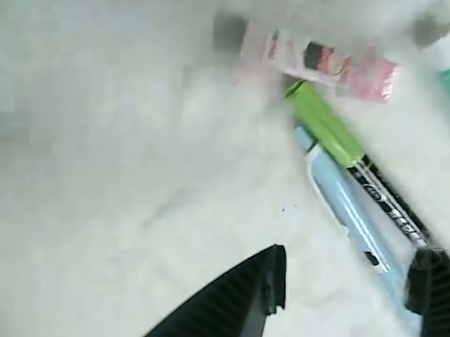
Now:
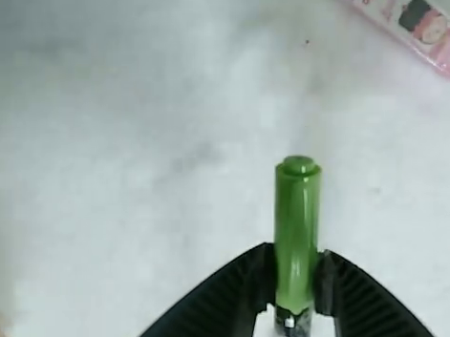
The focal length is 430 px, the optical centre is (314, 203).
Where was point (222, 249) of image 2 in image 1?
hidden
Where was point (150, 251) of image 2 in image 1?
[147, 311]
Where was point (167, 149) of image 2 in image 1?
[139, 208]
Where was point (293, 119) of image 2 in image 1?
[246, 150]
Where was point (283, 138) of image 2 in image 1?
[242, 170]
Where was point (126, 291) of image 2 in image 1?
out of view
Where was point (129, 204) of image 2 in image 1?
[116, 271]
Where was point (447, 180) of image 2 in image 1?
[402, 168]
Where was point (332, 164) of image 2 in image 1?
[294, 181]
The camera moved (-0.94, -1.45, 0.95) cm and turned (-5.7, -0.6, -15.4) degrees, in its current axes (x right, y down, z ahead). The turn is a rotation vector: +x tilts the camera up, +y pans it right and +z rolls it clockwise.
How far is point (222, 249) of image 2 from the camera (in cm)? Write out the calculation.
In image 1: hidden, so can't triangulate
Estimated depth ≈ 20.4 cm
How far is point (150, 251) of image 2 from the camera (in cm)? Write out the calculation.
In image 1: (147, 311)
Lens distortion: small
Corrected for the turn = (147, 311) rotated by (5.7, 0.6, 15.4) degrees = (138, 220)
Parallax in y = 220 − 251 = -31 px
Pixels from centre = 220 − 203 = 17 px
Depth = (focal length × move down − pixels from centre × move ahead) ÷ parallax = (430 × (-1.45) − 17 × 0.95) ÷ (-31) = (-623.5 − 16.15) ÷ (-31) = -639.65 ÷ (-31) = 20.6 cm
